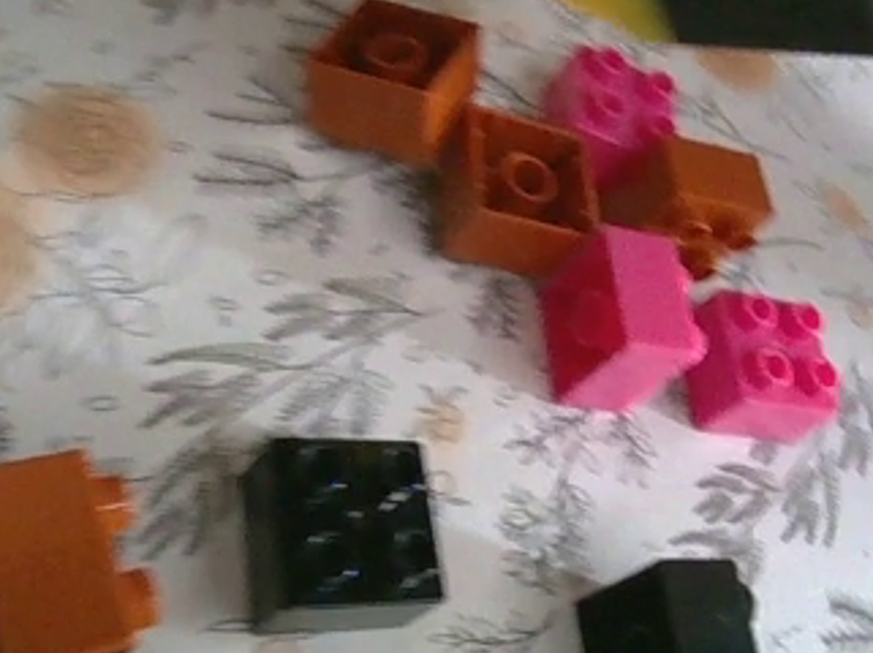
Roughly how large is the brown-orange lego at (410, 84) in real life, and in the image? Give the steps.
True size ≈ 3.7 cm
Edges: (312, 56), (466, 100)
Size in pixels = √((466 − 312)² + (100 − 56)²) = 160 px
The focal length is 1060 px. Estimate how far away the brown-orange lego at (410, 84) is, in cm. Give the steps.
Depth = focal length × true size / size in pixels = 1060 × 3.7 / 160 = 24.5 cm
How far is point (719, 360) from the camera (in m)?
0.26
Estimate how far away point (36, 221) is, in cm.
21.3
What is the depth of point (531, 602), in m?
0.22
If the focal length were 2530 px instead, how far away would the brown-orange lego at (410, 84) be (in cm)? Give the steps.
Depth = focal length × true size / size in pixels = 2530 × 3.7 / 160 = 58.5 cm
